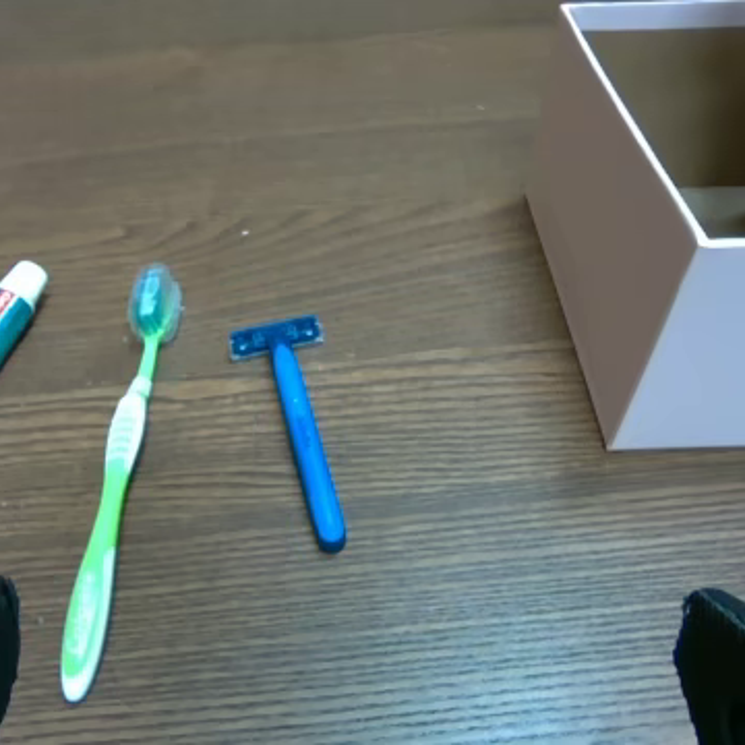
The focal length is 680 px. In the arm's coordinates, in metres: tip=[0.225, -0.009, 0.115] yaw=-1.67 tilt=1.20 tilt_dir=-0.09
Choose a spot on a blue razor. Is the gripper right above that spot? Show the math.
Blue razor: at (276, 338)
Going straight down, the gripper lands: below the image
Error right in the image ≈ -0.039 m
Error up in the image ≈ 0.180 m
Image right, in the arm's axes = (cos(yaw), sin(yaw)) = (cos(-1.67), sin(-1.67)) = (-0.099, -0.995)
Image up, in the arm's axes = (-sin(yaw), cos(yaw)) = (0.995, -0.099)
Move = error right · image right + error up · image up = -0.039 · (-0.099, -0.995) + 0.180 · (0.995, -0.099) = (0.183, 0.021) m
Goal = tip + move = (0.225, -0.009) + (0.183, 0.021) = (0.408, 0.012) m
Distance to move = √(0.183² + 0.021²) = 0.184 m
Lined up (within 0.02 m)? 0.184 ≥ 0.02, so no
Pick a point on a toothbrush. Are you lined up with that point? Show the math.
Toothbrush: at (156, 292)
Going straight down, the gripper lands: below the image
Error right in the image ≈ -0.094 m
Error up in the image ≈ 0.196 m
Image right, in the arm's axes = (cos(yaw), sin(yaw)) = (cos(-1.67), sin(-1.67)) = (-0.099, -0.995)
Image up, in the arm's axes = (-sin(yaw), cos(yaw)) = (0.995, -0.099)
Move = error right · image right + error up · image up = -0.094 · (-0.099, -0.995) + 0.196 · (0.995, -0.099) = (0.204, 0.074) m
Goal = tip + move = (0.225, -0.009) + (0.204, 0.074) = (0.429, 0.065) m
Distance to move = √(0.204² + 0.074²) = 0.217 m
Lined up (within 0.02 m)? 0.217 ≥ 0.02, so no
